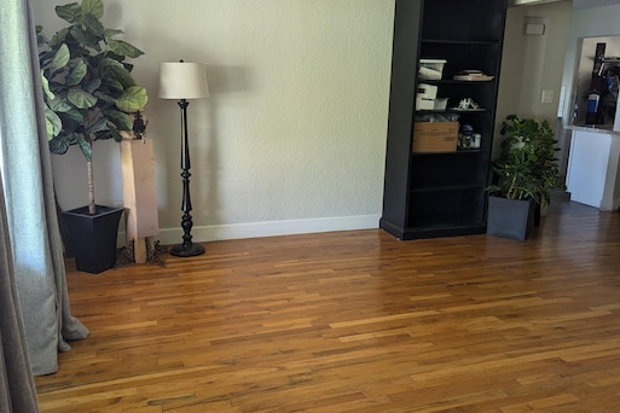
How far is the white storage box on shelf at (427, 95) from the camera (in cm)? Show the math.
Edge pixels: (426, 83), (426, 109)
Actual size ≈ 23.0 cm
Apparent size = 109 - 83 = 26 px
Focal length ≈ 530 px
Depth = focal length · actual size / apparent size = 530 · 23.0 / 26 = 468.8 cm
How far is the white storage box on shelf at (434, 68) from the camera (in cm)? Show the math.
Edge pixels: (418, 63), (446, 63)
Actual size ≈ 24.4 cm
Apparent size = 446 - 418 = 28 px
Depth = focal length · actual size / apparent size = 530 · 24.4 / 28 = 461.9 cm
